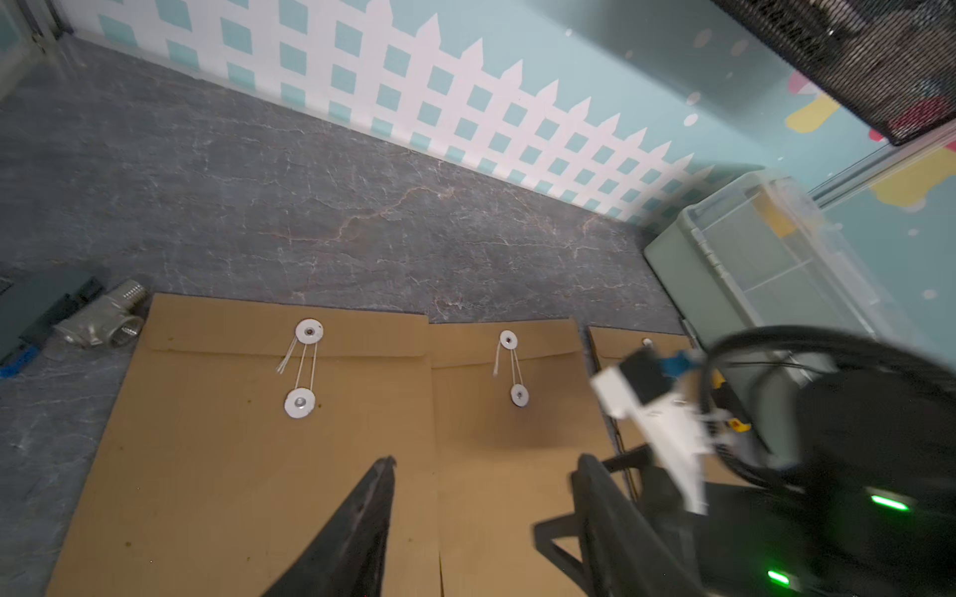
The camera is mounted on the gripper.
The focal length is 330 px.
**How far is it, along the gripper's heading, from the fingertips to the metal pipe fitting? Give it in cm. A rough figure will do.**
17

